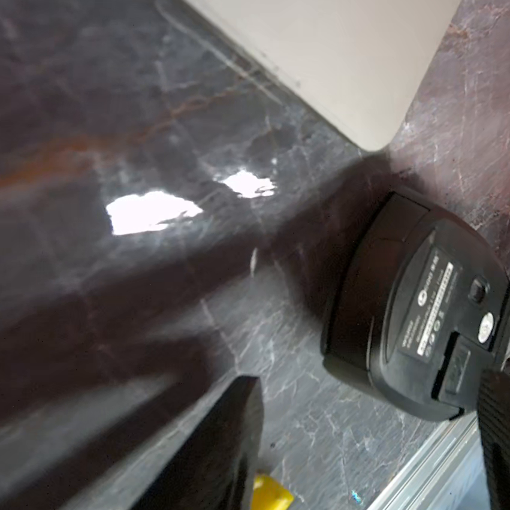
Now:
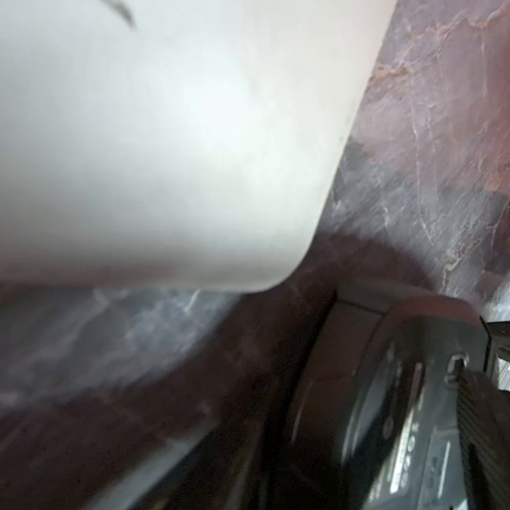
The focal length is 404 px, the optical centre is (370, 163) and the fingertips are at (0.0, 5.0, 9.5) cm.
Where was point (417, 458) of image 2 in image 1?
[440, 339]
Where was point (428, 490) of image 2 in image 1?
[449, 381]
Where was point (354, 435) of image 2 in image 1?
[397, 290]
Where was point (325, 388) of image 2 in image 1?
[381, 246]
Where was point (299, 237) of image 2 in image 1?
[400, 105]
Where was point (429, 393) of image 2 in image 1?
[455, 294]
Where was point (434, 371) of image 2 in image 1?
[461, 280]
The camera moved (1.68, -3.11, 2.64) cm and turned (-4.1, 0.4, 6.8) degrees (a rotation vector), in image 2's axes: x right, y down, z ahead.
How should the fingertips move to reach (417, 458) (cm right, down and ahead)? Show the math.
In image 1: (440, 339)
Lens distortion: small
With the camera's turn undone = (440, 339) rotated by (4.1, -0.4, -6.8) degrees = (453, 296)
Disparity in y = 296 − 458 = -162 px
Pixels from centre = 296 − 163 = 133 px
Depth = (focal length × move down − pixels from centre × move ahead) / disparity = (404 × (-3.11) − 133 × 2.64) / (-162) = (-1256.44 − 351.12) / (-162) = -1607.56 / (-162) = 9.9 cm
Right of the camera ≈ 1.2 cm
Down from the camera ≈ 6.8 cm
From the fingertips = (right, down, depth) − fingertips = (1.2, 6.8, 9.9) − (0.0, 5.0, 9.5) = (1.2, 1.8, 0.4) cm
Between the fingers? maybe
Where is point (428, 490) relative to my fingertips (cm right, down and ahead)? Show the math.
In image 1: (449, 381)
Lens distortion: small
With the camera's turn undone = (449, 381) rotated by (4.1, -0.4, -6.8) degrees = (466, 335)
Disparity in y = 335 − 490 = -155 px
Pixels from centre = 335 − 163 = 172 px
Depth = (focal length × move down − pixels from centre × move ahead) / disparity = (404 × (-3.11) − 172 × 2.64) / (-155) = (-1256.44 − 454.08) / (-155) = -1710.52 / (-155) = 11.0 cm
Right of the camera ≈ 1.6 cm
Down from the camera ≈ 8.3 cm
From the fingertips = (right, down, depth) − fingertips = (1.6, 8.3, 11.0) − (0.0, 5.0, 9.5) = (1.6, 3.3, 1.5) cm
Between the fingers? no
